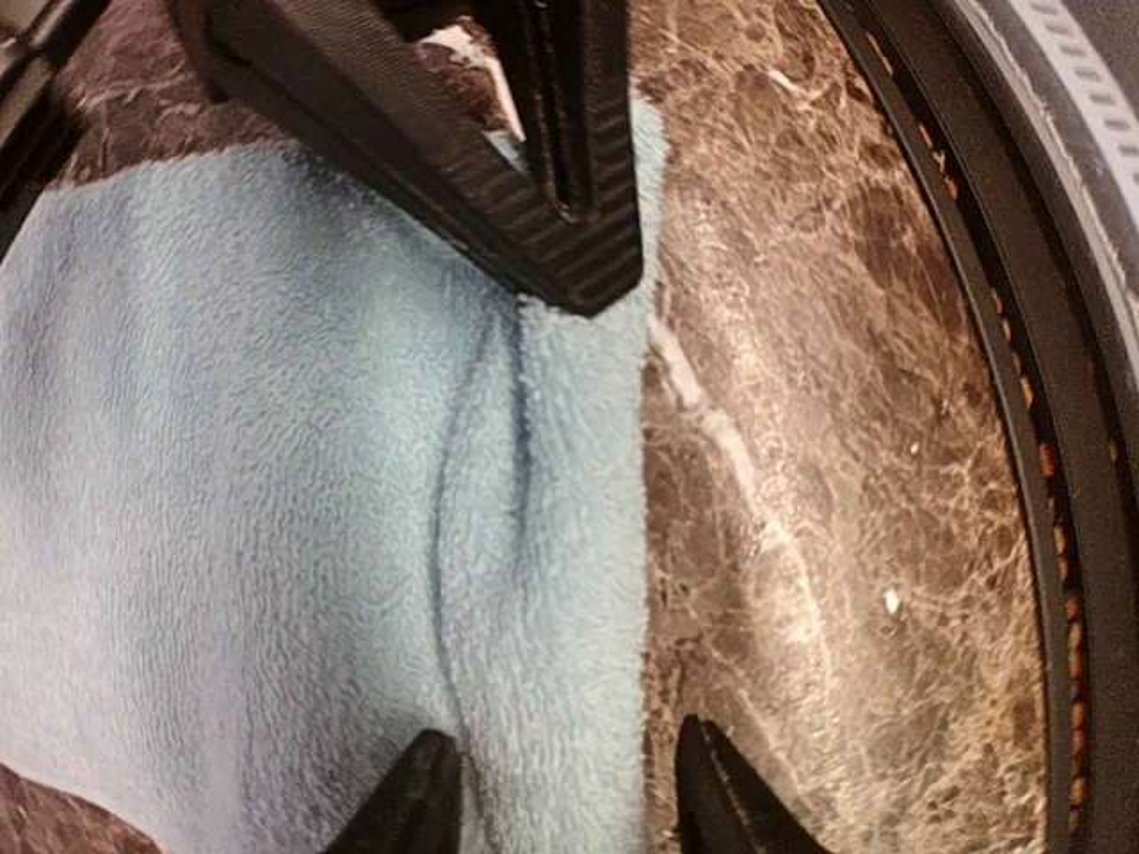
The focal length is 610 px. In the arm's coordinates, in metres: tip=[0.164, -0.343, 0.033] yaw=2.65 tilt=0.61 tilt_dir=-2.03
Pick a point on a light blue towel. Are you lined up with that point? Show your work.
Light blue towel: pixel (323, 497)
Where the gripper would land if lowered vertically: (569, 740)
Gap right in the picture ≈ -0.048 m
Gap up in the picture ≈ 0.045 m
Picture right, in the arm's axes = (cos(yaw), sin(yaw)) = (cos(2.65), sin(2.65)) = (-0.882, 0.472)
Picture up, in the arm's axes = (-sin(yaw), cos(yaw)) = (-0.472, -0.882)
Move = gap right × picture right + gap up × picture up = -0.048 × (-0.882, 0.472) + 0.045 × (-0.472, -0.882) = (0.021, -0.062) m
Goal = tip + move = (0.164, -0.343) + (0.021, -0.062) = (0.185, -0.405) m
Distance to move = √(0.021² + (-0.062)²) = 0.065 m
Lined up (within 0.02 m)? 0.065 ≥ 0.02, so no
